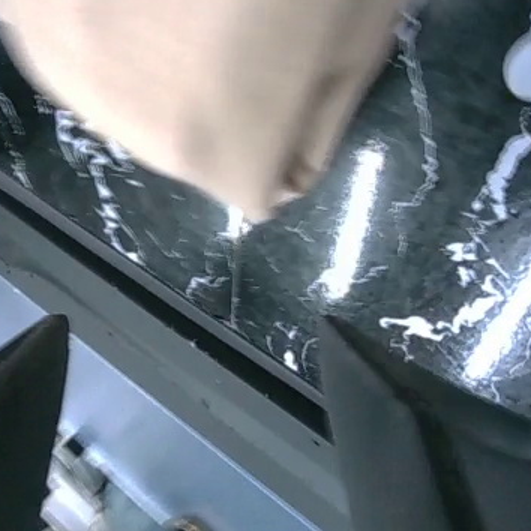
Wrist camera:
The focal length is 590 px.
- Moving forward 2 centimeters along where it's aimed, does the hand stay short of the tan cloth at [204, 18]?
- yes
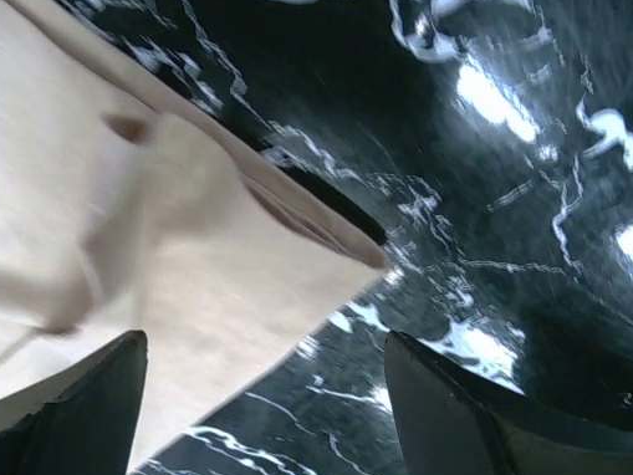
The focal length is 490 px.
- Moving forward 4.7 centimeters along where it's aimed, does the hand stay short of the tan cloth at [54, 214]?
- yes
